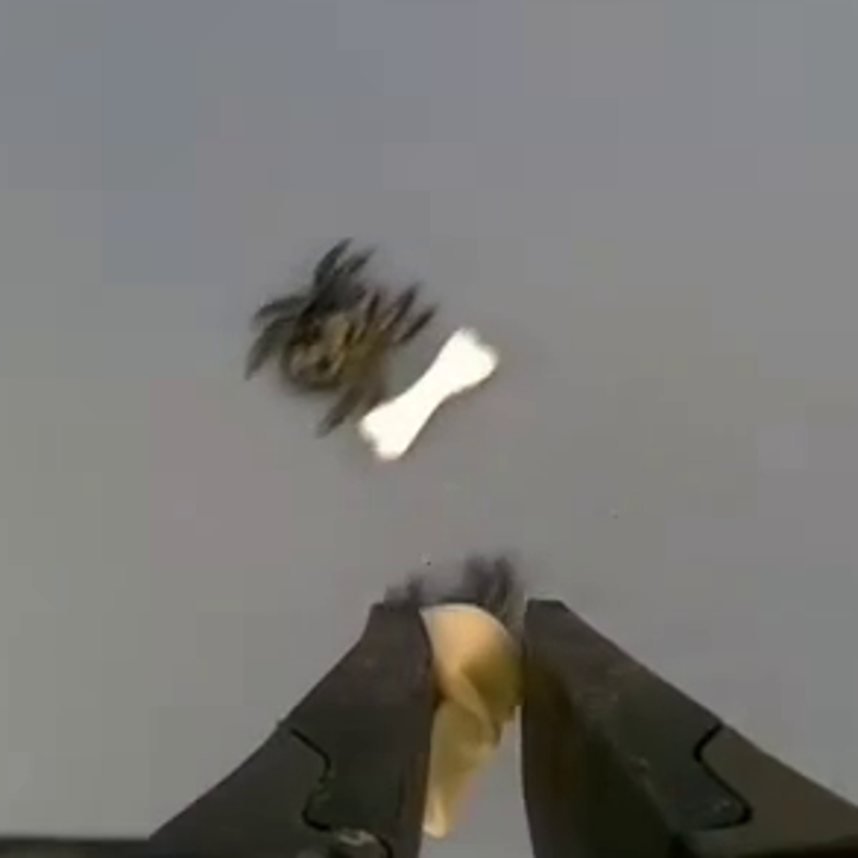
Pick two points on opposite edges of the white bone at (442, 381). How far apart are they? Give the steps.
Physical size ≈ 2.7 cm
Opposite edges: (372, 447), (484, 343)
Size in the image = √((484 - 372)² + (447 - 343)²) = 153 px
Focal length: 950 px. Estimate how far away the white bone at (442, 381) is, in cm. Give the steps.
Distance from the camera = focal length · physical size / size in the image = 950 · 2.7 / 153 = 16.8 cm
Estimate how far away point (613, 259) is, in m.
0.168
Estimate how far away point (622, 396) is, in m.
0.166
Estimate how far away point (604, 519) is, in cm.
16.4
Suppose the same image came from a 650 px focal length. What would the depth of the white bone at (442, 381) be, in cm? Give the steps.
Distance from the camera = focal length · physical size / size in the image = 650 · 2.7 / 153 = 11.5 cm
